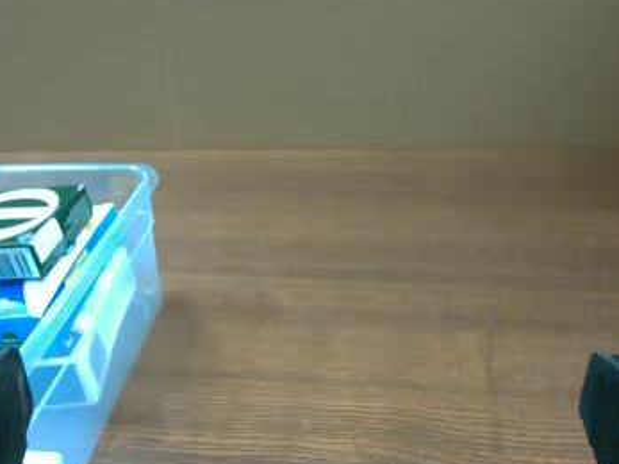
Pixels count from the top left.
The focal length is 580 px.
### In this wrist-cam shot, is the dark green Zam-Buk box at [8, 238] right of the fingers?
No.

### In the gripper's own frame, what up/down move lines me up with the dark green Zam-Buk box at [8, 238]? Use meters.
0.089 down

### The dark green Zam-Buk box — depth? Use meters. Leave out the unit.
0.304

